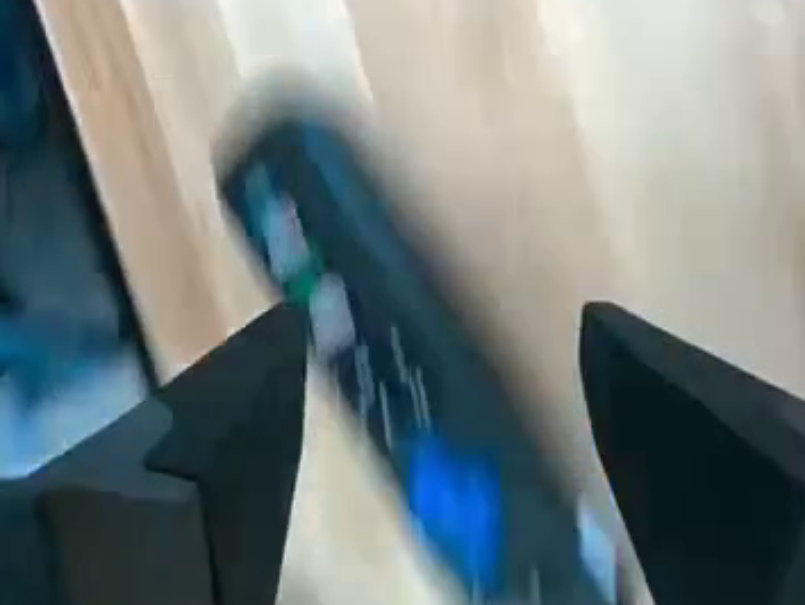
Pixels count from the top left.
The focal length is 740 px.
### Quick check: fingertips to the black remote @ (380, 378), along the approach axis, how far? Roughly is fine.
~6 centimetres

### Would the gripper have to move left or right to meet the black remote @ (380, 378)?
Left

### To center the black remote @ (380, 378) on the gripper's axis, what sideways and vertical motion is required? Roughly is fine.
1 centimetre to the left / 4 centimetres down

